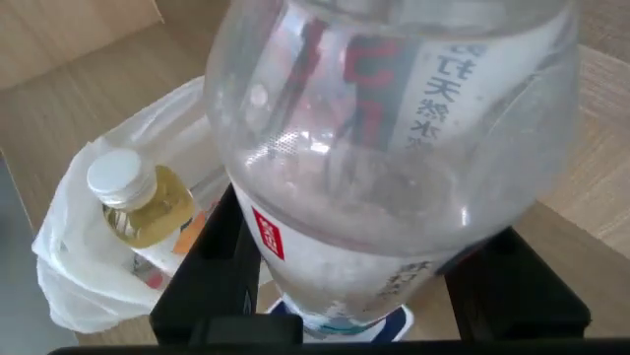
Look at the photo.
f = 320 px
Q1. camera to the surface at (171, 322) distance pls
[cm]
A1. ~7.1 centimeters.

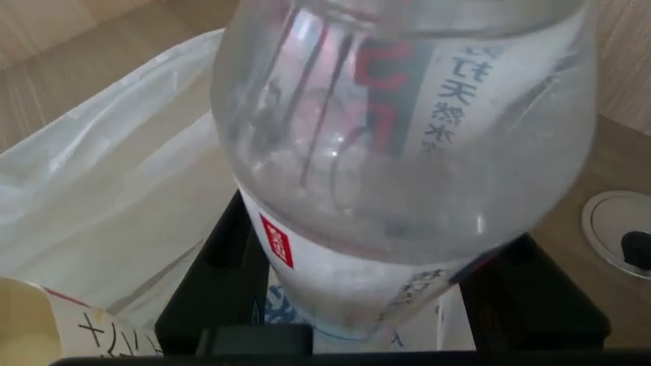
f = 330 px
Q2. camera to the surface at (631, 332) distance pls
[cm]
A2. ~19.3 centimeters.

